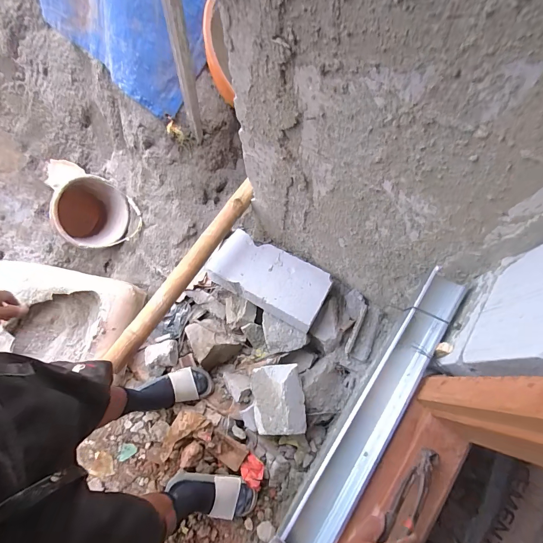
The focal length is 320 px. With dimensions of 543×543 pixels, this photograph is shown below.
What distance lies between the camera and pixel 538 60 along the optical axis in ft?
1.045

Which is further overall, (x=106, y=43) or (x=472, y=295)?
(x=106, y=43)

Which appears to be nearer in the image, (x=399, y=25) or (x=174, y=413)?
(x=399, y=25)

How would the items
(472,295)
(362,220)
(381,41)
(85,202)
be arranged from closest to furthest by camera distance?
1. (381,41)
2. (472,295)
3. (362,220)
4. (85,202)

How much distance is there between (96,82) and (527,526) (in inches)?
72.15

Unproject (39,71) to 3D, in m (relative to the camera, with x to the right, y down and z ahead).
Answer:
(-1.027, -0.885, 1.428)

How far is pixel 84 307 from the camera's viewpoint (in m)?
1.202

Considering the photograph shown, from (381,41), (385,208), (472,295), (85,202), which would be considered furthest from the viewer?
(85,202)

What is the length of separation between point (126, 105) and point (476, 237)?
1181 millimetres

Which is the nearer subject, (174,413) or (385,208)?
(385,208)

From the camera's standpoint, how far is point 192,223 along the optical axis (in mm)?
1228

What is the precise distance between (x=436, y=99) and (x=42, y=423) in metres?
0.759

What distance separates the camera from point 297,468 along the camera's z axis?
98.1cm

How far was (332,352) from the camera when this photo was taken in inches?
41.75

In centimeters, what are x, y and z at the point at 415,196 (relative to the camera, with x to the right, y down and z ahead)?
(25.5, -13.3, 57.3)

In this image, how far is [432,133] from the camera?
17.67 inches

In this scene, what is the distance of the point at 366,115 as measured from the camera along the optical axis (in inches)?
19.59

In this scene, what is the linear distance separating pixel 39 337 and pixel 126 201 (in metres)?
0.600

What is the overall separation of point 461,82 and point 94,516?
2.697 ft

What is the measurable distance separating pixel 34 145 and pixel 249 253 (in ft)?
4.149

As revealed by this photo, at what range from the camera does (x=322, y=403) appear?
0.986 metres

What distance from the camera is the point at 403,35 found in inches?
14.80

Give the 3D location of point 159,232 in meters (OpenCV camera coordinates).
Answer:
(-0.432, -0.150, 1.247)
